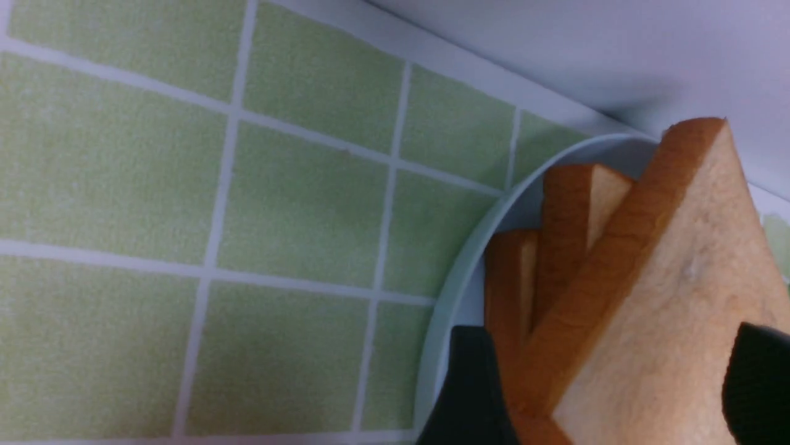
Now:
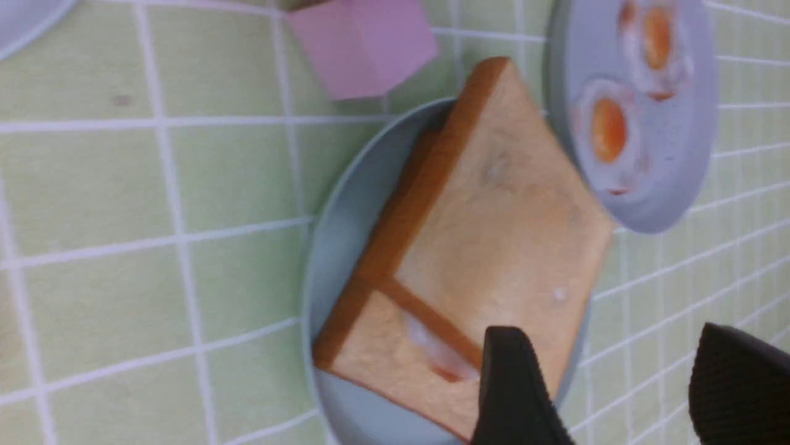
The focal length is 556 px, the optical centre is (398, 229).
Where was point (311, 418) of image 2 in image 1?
out of view
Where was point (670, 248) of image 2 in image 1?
out of view
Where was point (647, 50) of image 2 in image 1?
out of view
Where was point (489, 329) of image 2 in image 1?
on the gripper
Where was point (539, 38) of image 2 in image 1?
out of view
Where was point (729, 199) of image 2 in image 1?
out of view
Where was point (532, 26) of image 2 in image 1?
out of view
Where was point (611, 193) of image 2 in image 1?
out of view
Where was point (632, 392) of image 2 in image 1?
out of view
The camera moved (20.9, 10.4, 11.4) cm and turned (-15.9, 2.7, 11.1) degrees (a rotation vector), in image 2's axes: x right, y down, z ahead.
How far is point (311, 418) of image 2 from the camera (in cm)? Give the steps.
Same point in image 1: out of view, so can't triangulate
Estimated depth ~ 22.5 cm
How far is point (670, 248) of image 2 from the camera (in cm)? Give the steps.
Same point in image 1: out of view, so can't triangulate
Estimated depth ~ 40.9 cm
